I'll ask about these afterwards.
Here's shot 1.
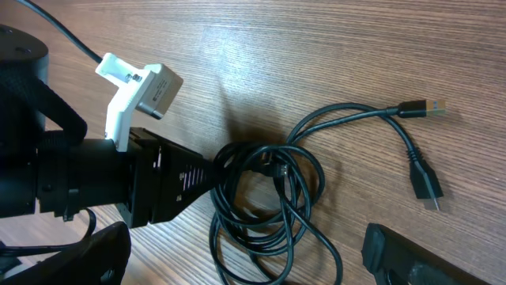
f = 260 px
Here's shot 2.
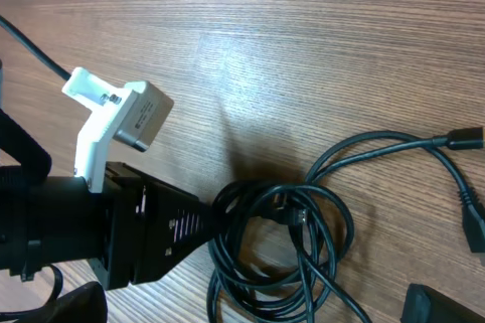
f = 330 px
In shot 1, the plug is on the right.
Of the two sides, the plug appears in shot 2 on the right.
